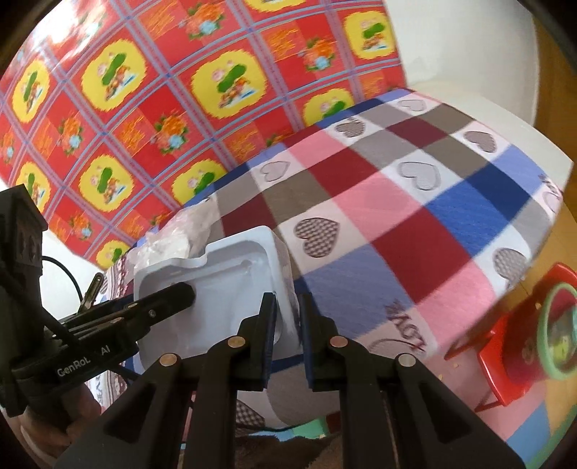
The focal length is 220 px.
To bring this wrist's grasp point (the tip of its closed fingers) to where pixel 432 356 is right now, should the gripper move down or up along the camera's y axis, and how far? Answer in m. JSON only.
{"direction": "down", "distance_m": 0.051}

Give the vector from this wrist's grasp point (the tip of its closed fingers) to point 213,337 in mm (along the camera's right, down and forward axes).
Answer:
(-58, 34, 20)

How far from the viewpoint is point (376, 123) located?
0.981 ft

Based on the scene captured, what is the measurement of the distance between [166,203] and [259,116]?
0.761 feet

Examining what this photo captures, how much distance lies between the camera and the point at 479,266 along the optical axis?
0.142 metres

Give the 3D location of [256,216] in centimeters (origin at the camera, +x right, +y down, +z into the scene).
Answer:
(-4.3, -3.5, 29.0)

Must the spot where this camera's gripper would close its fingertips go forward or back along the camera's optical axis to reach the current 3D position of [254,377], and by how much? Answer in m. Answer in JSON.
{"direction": "back", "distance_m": 0.066}

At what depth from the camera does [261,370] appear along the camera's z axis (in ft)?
0.216

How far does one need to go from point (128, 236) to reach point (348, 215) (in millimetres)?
425

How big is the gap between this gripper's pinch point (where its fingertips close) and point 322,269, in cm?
8.7

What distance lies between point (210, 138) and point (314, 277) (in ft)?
0.914

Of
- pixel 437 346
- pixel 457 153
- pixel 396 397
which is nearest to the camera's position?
pixel 396 397

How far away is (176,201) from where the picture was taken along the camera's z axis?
1.228 ft

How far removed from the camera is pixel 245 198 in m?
0.322

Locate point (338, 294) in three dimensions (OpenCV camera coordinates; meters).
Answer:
(0.043, 0.046, 0.191)

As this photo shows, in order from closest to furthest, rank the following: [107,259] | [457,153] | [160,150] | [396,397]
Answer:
[396,397] < [457,153] < [160,150] < [107,259]

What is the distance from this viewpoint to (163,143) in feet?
0.958

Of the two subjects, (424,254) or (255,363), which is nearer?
(255,363)

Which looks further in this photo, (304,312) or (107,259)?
(107,259)

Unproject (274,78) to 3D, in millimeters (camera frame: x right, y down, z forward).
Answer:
(-24, -262, 282)

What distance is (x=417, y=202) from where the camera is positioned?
202 millimetres

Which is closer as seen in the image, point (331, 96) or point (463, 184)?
point (463, 184)

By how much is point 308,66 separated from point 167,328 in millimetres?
405

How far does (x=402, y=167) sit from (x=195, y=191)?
343mm

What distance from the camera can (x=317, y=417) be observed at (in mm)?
136

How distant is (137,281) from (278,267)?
0.414 ft

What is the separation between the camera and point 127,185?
0.308 m
